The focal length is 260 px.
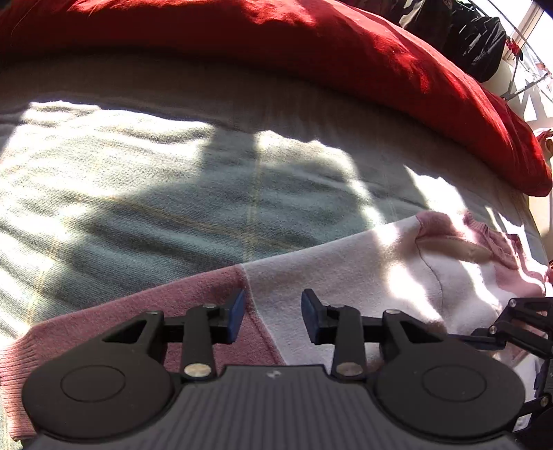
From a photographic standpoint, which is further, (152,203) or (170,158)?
(170,158)

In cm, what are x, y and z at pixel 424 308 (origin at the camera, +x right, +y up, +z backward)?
(14.2, -7.1, -20.5)

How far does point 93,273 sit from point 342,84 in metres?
0.430

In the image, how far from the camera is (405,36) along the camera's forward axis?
0.456 metres

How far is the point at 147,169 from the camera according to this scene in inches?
8.52

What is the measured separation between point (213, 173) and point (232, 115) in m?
0.103

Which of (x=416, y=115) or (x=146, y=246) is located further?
(x=416, y=115)

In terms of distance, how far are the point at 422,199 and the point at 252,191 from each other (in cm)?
23.5

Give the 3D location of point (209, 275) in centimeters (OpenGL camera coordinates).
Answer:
(-4.6, -3.0, -17.8)

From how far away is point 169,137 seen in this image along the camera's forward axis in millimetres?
245

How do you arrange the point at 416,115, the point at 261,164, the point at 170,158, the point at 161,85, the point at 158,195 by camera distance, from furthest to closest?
1. the point at 416,115
2. the point at 161,85
3. the point at 261,164
4. the point at 170,158
5. the point at 158,195

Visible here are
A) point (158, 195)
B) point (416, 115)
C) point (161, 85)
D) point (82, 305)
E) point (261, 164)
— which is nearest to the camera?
point (82, 305)

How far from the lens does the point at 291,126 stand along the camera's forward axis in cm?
30.7

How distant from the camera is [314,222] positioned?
9.32 inches

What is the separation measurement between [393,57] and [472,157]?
323 mm

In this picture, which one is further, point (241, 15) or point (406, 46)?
point (406, 46)

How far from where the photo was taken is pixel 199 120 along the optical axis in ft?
0.886

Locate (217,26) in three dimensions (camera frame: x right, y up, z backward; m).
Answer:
(-0.085, 0.313, -0.290)

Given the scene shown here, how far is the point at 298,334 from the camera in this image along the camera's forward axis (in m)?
0.178

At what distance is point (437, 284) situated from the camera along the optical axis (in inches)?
8.83

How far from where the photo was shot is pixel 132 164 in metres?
0.214

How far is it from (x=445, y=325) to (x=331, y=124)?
0.951ft

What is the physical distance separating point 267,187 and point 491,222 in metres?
0.422
